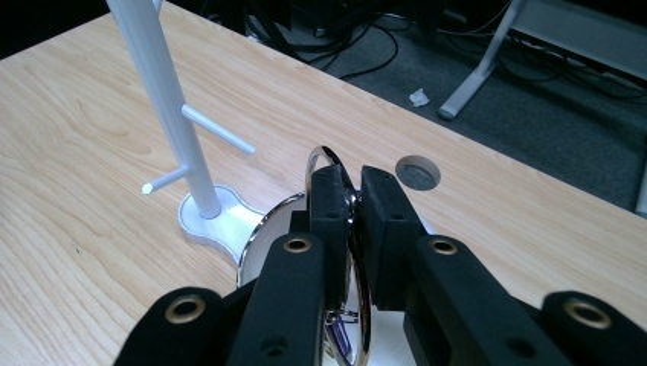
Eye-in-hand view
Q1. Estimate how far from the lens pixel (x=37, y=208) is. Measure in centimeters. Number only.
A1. 32.2

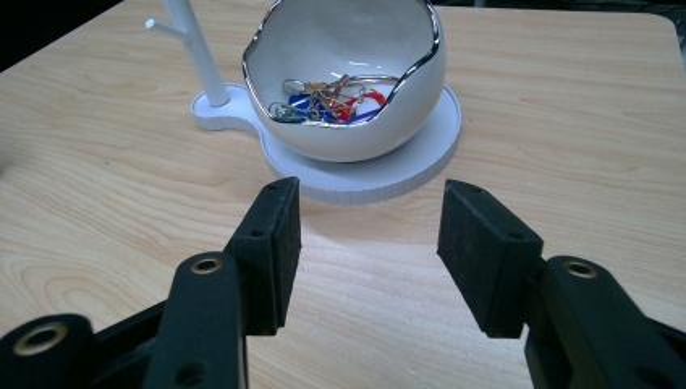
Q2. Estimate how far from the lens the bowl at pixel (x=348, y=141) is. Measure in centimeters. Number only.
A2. 21.4

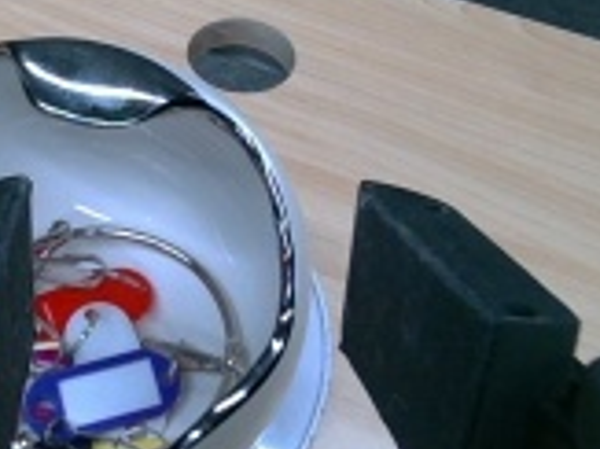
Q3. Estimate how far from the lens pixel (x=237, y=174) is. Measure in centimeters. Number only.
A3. 21.5

